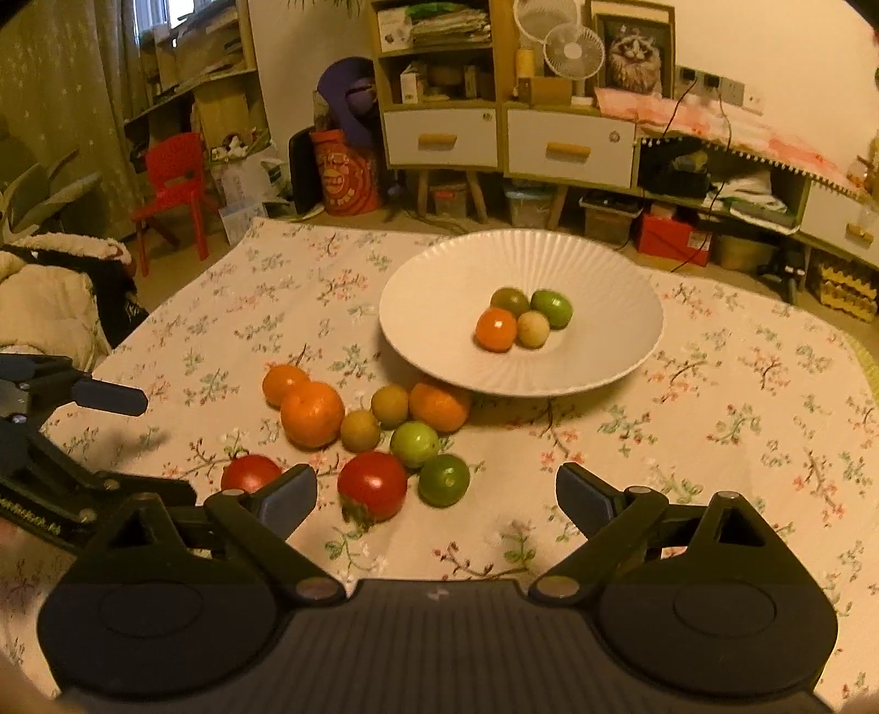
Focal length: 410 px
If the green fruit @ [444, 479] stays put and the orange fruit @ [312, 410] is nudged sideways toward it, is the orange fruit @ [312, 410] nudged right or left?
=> right
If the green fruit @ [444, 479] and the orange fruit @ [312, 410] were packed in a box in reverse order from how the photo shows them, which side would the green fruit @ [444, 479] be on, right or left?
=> left
